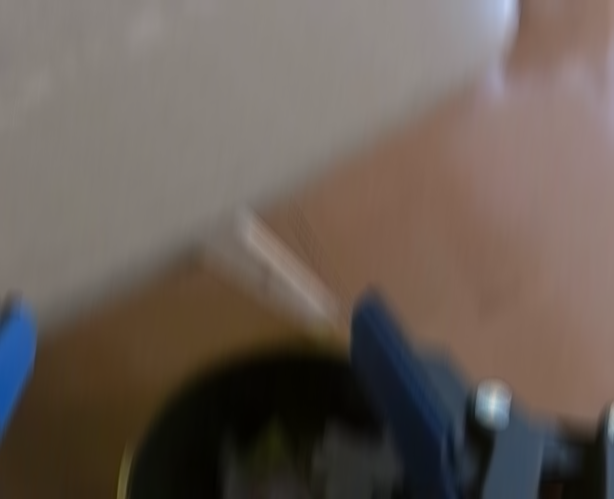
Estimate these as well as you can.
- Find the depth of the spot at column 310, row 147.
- 22.0 cm.
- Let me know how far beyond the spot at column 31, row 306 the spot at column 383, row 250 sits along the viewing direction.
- 50.2 cm.
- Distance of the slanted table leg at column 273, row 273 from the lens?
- 46.3 cm.
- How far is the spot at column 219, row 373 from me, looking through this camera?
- 37.4 cm.
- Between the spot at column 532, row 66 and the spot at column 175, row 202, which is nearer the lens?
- The spot at column 175, row 202.
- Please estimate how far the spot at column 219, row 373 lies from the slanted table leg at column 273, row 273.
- 12.1 cm.
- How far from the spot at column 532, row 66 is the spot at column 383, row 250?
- 49.4 cm.
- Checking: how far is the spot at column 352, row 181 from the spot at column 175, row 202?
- 55.7 cm.
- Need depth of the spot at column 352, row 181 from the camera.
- 74.8 cm.
